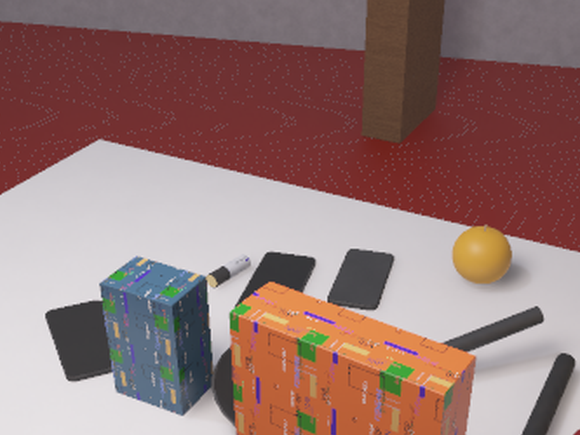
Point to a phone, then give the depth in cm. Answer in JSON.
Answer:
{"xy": [361, 279], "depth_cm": 122.9}

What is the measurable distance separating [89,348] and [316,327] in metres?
0.476

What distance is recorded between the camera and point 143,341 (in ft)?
3.172

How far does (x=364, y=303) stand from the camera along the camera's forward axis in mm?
1175

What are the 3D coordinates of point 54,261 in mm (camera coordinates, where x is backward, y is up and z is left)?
(-1291, -65, 336)

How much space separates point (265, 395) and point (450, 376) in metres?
0.174

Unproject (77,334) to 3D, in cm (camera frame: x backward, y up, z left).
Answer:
(-111.9, -14.8, 26.6)

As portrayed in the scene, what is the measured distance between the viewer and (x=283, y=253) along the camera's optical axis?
4.242ft

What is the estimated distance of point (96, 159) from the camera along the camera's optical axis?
62.92 inches

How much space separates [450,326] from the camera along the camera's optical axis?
114.1cm

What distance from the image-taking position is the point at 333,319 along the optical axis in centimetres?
71.6

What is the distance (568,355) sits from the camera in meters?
1.040

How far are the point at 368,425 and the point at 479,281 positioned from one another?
560 mm

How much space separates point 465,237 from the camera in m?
1.207
